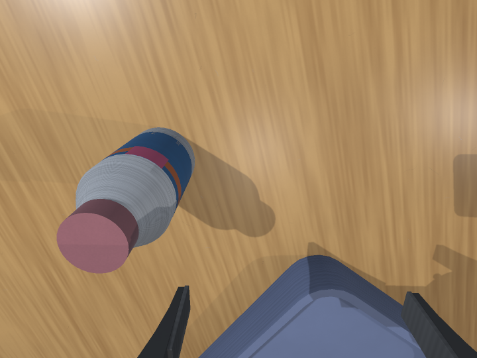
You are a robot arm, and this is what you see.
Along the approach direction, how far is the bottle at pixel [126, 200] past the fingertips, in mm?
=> Approximately 22 millimeters
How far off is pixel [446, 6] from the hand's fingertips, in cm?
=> Approximately 20.3 centimeters
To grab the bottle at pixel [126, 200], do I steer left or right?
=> Left
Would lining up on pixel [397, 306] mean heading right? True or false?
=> True
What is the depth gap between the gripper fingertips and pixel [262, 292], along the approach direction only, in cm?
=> Approximately 12.1 centimeters
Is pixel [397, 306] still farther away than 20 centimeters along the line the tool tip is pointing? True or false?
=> False
